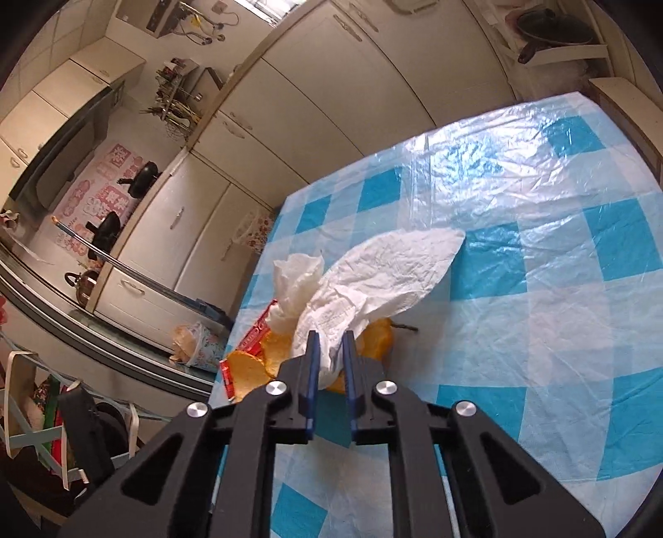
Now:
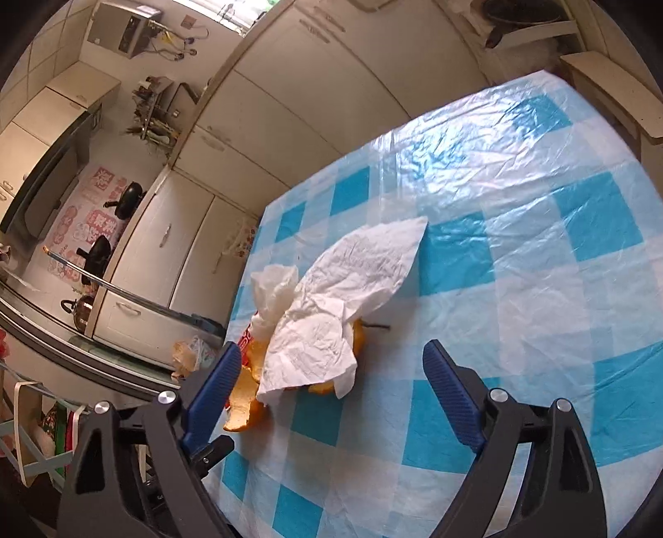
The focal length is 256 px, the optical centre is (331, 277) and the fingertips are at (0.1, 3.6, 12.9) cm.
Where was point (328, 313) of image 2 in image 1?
[351, 306]
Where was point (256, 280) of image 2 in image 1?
[279, 268]
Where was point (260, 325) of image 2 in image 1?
[278, 316]
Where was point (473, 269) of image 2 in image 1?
[506, 278]
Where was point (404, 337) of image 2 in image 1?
[432, 341]
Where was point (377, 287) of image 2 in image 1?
[405, 289]
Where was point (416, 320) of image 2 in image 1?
[445, 324]
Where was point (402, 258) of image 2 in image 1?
[436, 265]
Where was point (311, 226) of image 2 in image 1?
[337, 220]
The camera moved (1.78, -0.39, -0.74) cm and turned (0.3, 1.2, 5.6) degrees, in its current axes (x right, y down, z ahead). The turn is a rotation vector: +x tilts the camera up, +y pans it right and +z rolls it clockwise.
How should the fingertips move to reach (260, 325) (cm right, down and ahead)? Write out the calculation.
Match in image 1: (278, 316)
Lens distortion: too large to triangulate
Depth by eye ≈ 19.4 cm
Right of the camera ≈ -5.7 cm
Down from the camera ≈ 3.8 cm
From the fingertips = (right, down, depth) − fingertips = (-5.7, 3.8, 19.4) − (0.1, 3.6, 12.9) = (-5.8, 0.2, 6.5) cm
Between the fingers? no
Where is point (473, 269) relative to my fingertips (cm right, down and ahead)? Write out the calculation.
Match in image 1: (506, 278)
Lens distortion: too large to triangulate
Depth by eye ≈ 14.5 cm
Right of the camera ≈ 9.0 cm
Down from the camera ≈ -0.5 cm
From the fingertips = (right, down, depth) − fingertips = (9.0, -0.5, 14.5) − (0.1, 3.6, 12.9) = (8.9, -4.1, 1.6) cm
Between the fingers? no
